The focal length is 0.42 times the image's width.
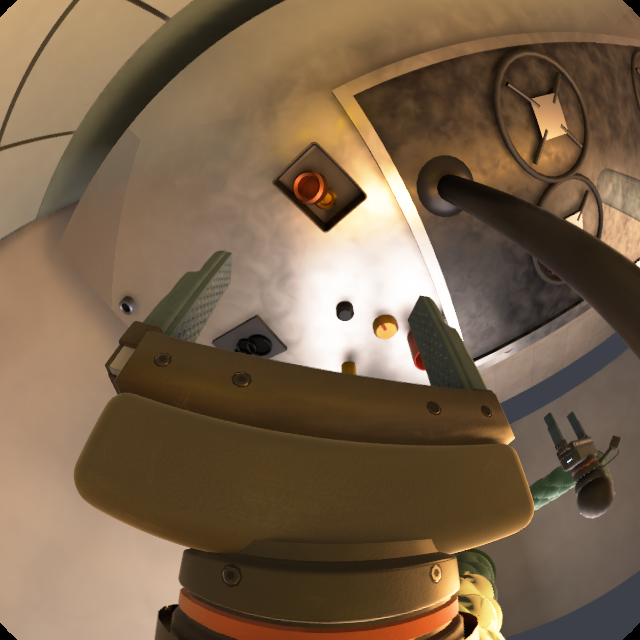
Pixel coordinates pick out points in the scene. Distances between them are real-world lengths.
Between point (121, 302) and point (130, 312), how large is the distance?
3.7 centimetres

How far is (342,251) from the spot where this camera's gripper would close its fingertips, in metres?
0.38

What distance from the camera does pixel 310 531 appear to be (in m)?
0.04

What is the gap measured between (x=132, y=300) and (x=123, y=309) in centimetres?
4.1

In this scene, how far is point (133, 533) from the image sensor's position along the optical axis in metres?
0.53

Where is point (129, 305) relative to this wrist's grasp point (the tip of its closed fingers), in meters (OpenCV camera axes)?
(-0.498, -0.019, 0.415)

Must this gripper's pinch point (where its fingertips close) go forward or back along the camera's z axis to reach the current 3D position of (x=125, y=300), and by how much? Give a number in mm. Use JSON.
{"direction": "forward", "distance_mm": 410}

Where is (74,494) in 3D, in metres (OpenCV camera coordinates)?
(-0.756, 0.537, 0.433)

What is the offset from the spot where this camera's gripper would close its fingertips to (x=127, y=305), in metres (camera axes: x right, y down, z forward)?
(-0.530, -0.021, 0.442)

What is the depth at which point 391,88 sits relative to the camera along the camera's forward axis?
1.002ft

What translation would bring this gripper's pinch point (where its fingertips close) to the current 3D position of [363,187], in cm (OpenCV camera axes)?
(7.5, -22.0, 28.2)

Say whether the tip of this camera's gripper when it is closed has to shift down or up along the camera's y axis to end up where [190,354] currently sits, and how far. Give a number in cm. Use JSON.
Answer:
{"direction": "down", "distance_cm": 2.7}

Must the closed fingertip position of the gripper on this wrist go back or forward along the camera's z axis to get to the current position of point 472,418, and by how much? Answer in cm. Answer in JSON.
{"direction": "back", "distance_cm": 8.8}

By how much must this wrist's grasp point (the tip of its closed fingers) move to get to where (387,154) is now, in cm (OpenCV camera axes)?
(10.7, -25.2, 21.6)

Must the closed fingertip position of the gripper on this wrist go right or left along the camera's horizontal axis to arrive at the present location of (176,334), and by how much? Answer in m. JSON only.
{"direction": "left", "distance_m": 0.054}

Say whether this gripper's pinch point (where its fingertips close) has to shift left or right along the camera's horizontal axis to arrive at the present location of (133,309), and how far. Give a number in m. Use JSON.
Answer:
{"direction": "left", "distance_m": 0.496}

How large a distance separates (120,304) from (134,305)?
0.137ft

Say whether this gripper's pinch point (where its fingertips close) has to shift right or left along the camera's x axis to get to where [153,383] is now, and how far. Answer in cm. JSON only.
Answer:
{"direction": "left", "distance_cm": 4.1}

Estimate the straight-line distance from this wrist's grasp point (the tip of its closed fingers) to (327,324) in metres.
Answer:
0.47

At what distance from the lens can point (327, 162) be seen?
1.331 ft
